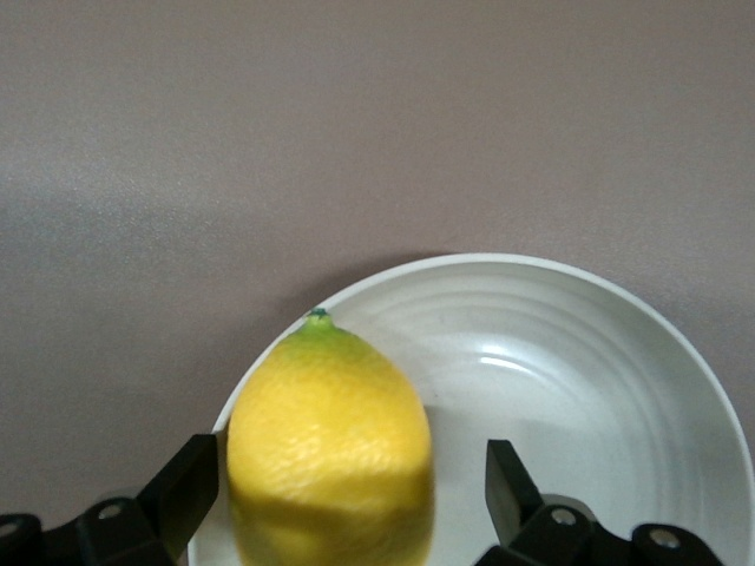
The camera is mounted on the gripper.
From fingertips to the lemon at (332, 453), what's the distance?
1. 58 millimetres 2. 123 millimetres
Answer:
1
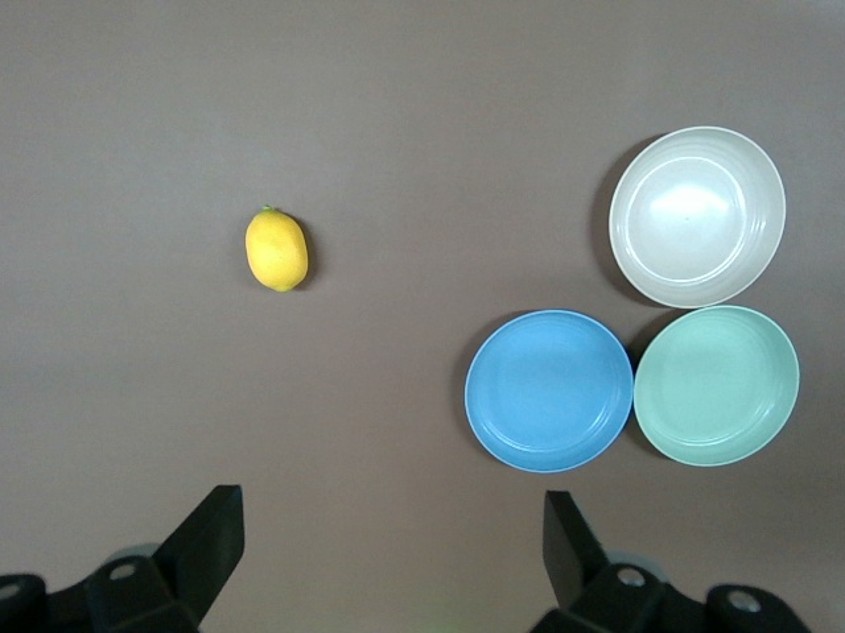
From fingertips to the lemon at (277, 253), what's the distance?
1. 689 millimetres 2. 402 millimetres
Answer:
2
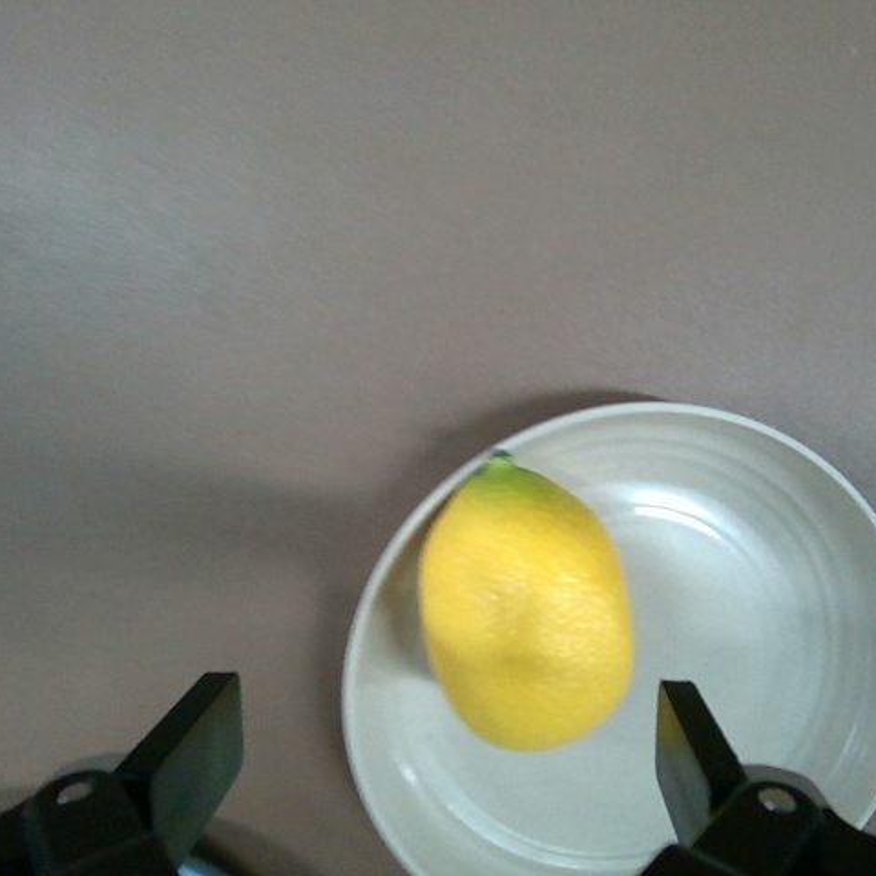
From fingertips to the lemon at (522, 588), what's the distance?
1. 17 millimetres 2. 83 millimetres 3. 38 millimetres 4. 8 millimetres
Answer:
3
